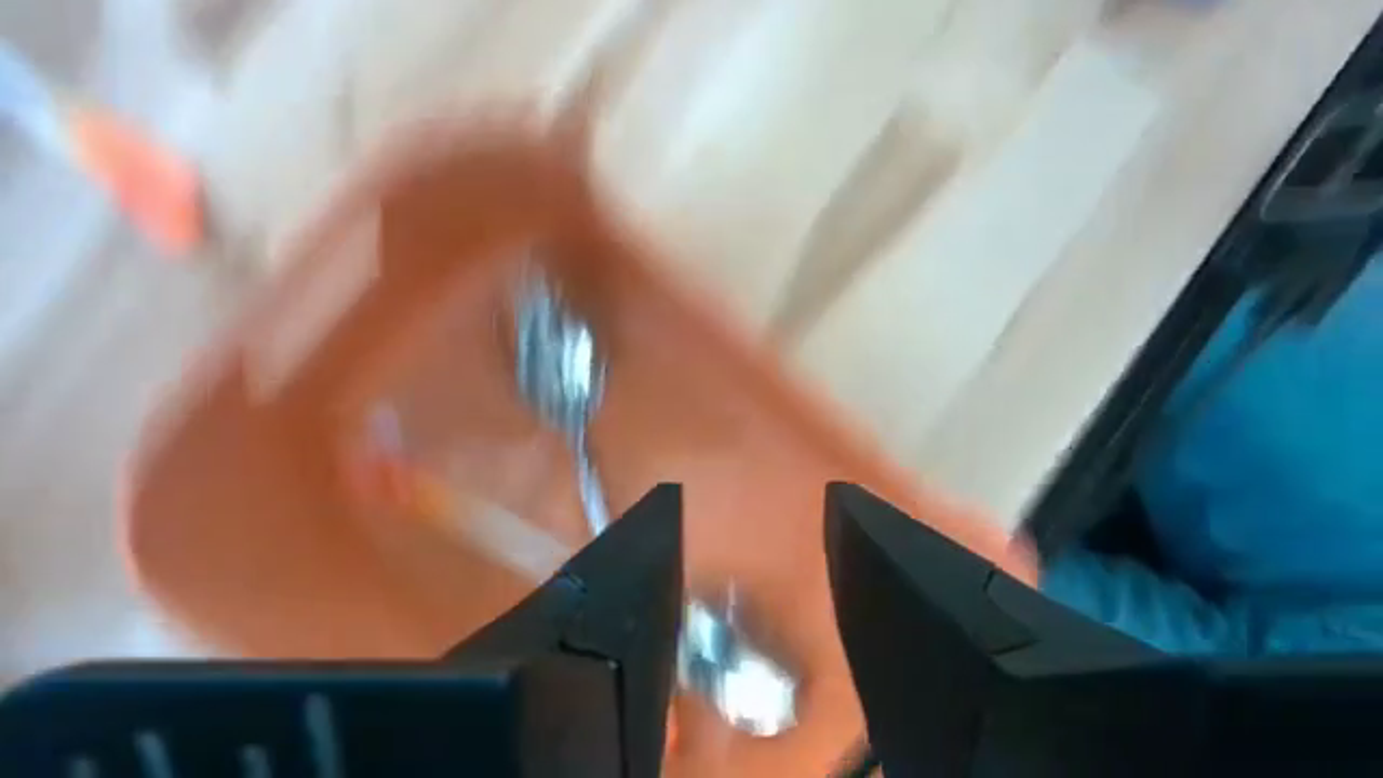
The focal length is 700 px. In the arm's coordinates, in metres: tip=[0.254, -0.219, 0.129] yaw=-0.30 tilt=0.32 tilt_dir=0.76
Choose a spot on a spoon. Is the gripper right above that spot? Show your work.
Spoon: at (742, 681)
Going straight down, the gripper lands at: (663, 422)
Offset right in the picture ~ 0.026 m
Offset up in the picture ~ -0.092 m
Picture right, in the arm's axes = (cos(yaw), sin(yaw)) = (cos(-0.30), sin(-0.30)) = (0.955, -0.296)
Picture up, in the arm's axes = (-sin(yaw), cos(yaw)) = (0.296, 0.955)
Move = offset right * picture right + offset up * picture up = 0.026 * (0.955, -0.296) + (-0.092) * (0.296, 0.955) = (-0.002, -0.096) m
New position = tip + move = (0.254, -0.219) + (-0.002, -0.096) = (0.252, -0.315) m
Length of the move = sqrt((-0.002)**2 + (-0.096)**2) = 0.096 m
Lined up (within 0.02 m)? 0.096 >= 0.02, so no
